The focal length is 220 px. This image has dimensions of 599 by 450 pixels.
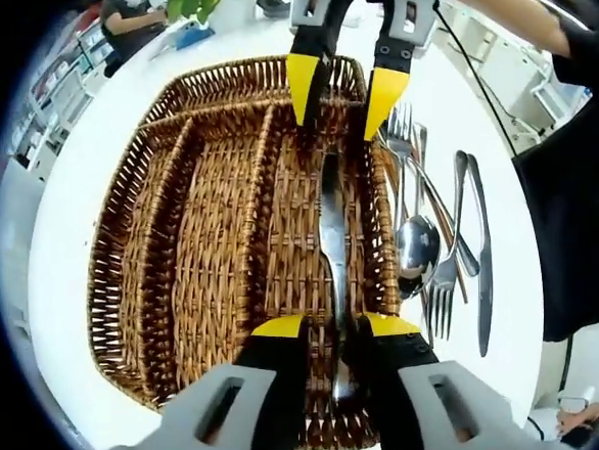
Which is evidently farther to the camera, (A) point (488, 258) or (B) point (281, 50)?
(B) point (281, 50)

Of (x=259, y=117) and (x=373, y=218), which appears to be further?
(x=259, y=117)

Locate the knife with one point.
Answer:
(332, 250)

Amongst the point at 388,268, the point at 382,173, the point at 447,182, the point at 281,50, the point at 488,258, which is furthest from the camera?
the point at 281,50

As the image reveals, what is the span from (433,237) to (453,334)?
0.298 ft

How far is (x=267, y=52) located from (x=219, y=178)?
0.291 meters

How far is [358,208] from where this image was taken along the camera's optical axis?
0.171 metres

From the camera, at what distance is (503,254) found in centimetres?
15.0

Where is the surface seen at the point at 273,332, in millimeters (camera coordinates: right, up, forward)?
(-13, -48, 88)

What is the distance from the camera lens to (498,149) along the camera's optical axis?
0.645ft

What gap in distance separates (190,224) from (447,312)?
23.6 cm

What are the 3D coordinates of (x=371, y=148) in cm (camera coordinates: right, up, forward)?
(5.1, 5.5, 14.2)

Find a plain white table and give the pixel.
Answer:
(72, 208)

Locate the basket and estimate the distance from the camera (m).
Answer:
(215, 269), 0.162 m

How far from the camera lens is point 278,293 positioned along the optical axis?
0.153m

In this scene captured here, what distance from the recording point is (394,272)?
0.109 metres

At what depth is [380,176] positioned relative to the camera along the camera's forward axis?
0.427ft

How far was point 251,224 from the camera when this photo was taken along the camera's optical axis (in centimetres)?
13.3

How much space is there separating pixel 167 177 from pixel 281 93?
0.168m

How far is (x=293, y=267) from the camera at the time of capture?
16.1 cm
